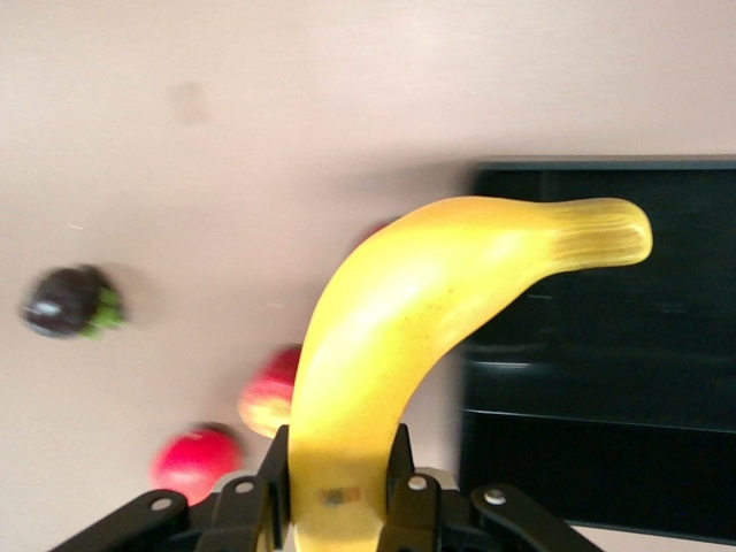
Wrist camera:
Could you estimate how far the banana at x=429, y=316 is from the camera? Reply in plain English.
Answer:
Relative to the camera, the banana at x=429, y=316 sits at a depth of 0.117 meters.
Who's farther from the camera here, the spot at x=150, y=405 or the spot at x=29, y=469? Reply in plain English.
Answer:
Checking the spot at x=150, y=405 against the spot at x=29, y=469, the farther from the camera turns out to be the spot at x=29, y=469.
Find the distance between the spot at x=250, y=439 and the camera. Reply in plain English.
Answer:
The spot at x=250, y=439 lies at roughly 0.455 meters from the camera.
How far does the spot at x=599, y=321 lie from the point of view of this shot? Reply in plain English.
Answer:
Relative to the camera, the spot at x=599, y=321 sits at a depth of 0.343 meters.
Please determine how far apart the banana at x=429, y=316 and the spot at x=447, y=514 are. Reply in plain English.
Answer:
Taking depth into account, the banana at x=429, y=316 and the spot at x=447, y=514 are 0.050 meters apart.
Which object lies further away from the lens, the spot at x=194, y=191 or the spot at x=531, y=275? Reply in plain English.
Answer:
Of the spot at x=194, y=191 and the spot at x=531, y=275, the more distant from the viewpoint is the spot at x=194, y=191.
